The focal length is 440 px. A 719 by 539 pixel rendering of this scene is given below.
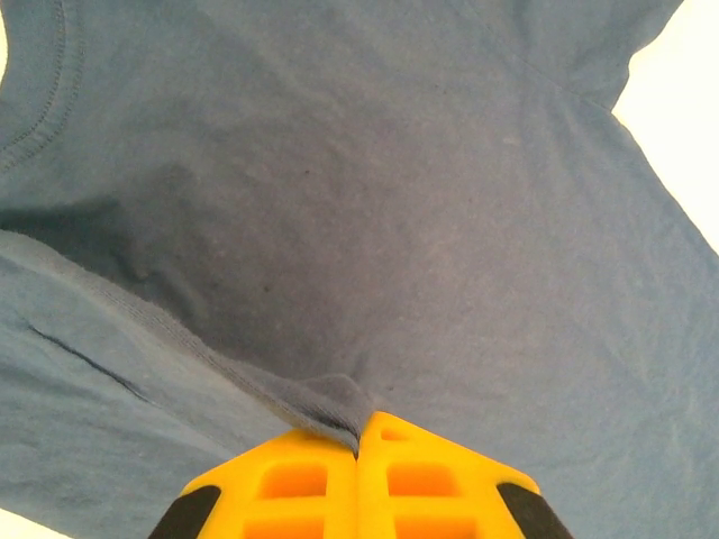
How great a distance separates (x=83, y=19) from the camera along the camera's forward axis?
178 mm

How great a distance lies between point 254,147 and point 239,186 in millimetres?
20

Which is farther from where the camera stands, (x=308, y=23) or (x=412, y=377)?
(x=412, y=377)

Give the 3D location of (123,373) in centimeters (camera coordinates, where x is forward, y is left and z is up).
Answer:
(19.4, 10.2, -4.5)

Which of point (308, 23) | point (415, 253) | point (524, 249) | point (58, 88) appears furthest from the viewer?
point (524, 249)

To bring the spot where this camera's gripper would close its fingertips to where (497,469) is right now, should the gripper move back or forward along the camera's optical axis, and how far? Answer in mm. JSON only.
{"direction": "back", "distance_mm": 26}

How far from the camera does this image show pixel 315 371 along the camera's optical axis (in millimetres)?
233

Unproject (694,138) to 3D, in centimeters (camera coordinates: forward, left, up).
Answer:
(28.7, -22.4, 8.7)

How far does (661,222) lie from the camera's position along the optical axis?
0.950 ft

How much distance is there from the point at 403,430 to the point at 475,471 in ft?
0.056

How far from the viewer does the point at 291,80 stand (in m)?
0.206

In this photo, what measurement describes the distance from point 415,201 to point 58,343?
0.179 metres

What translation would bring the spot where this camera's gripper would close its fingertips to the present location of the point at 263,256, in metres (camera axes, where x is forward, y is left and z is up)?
(0.122, 0.044, 0.042)

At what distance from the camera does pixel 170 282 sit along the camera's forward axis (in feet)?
0.669

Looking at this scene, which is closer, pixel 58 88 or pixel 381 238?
pixel 58 88

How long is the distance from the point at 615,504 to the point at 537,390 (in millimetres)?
127

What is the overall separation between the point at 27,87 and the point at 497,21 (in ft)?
0.731

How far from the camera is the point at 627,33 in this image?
257 millimetres

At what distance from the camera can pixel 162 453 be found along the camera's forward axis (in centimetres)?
21.4

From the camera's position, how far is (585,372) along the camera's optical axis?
0.290m

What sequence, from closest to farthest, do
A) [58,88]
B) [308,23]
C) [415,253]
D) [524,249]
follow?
[58,88]
[308,23]
[415,253]
[524,249]

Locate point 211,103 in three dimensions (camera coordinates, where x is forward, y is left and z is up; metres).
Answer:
(0.197, 0.063, 0.075)

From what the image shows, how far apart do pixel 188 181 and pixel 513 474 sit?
18.1 cm

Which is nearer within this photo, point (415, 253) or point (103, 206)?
point (103, 206)

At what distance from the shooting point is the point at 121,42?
18.3 cm

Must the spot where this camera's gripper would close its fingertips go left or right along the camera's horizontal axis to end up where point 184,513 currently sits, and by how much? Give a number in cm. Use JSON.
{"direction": "left", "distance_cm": 2.3}

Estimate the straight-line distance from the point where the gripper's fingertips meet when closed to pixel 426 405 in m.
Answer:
0.175
